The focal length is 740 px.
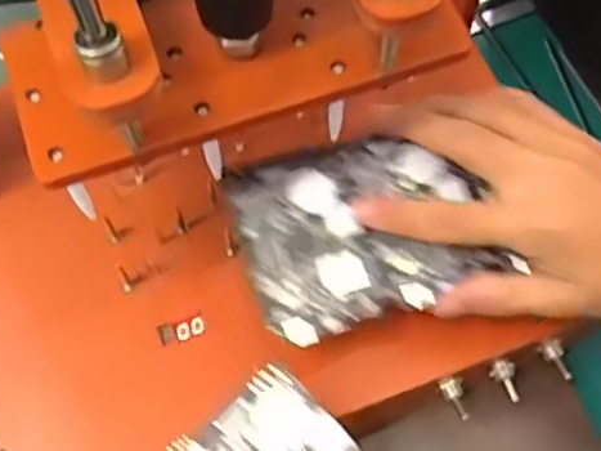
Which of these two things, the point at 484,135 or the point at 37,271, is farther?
the point at 37,271

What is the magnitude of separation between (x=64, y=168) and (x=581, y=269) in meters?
0.216

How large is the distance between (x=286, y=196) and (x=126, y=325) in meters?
0.111

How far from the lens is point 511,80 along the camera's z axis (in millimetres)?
544

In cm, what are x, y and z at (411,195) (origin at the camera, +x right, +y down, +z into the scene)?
(5.2, -1.4, 35.0)

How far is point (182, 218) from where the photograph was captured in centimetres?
39.7

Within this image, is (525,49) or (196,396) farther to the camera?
(525,49)

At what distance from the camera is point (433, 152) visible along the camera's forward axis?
34.6 cm

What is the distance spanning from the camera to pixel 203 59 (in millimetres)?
292

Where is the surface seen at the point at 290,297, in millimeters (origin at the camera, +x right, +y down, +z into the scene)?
(-4, 31, 321)

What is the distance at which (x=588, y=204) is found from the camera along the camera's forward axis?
312 mm

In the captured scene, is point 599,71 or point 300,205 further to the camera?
point 599,71

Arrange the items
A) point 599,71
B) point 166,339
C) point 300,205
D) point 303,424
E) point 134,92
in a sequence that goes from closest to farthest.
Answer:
point 134,92 < point 303,424 < point 300,205 < point 166,339 < point 599,71

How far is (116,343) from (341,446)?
0.134m

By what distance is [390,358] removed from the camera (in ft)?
1.271

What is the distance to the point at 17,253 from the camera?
39.4cm

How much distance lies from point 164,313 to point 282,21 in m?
0.163

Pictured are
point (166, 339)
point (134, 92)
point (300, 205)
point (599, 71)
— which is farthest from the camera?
point (599, 71)

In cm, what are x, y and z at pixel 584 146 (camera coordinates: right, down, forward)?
(12.7, -3.5, 32.8)

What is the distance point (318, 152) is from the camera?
0.350 meters

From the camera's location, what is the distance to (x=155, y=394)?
0.368 metres

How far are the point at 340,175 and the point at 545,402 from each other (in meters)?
0.192

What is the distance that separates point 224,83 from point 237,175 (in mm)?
60
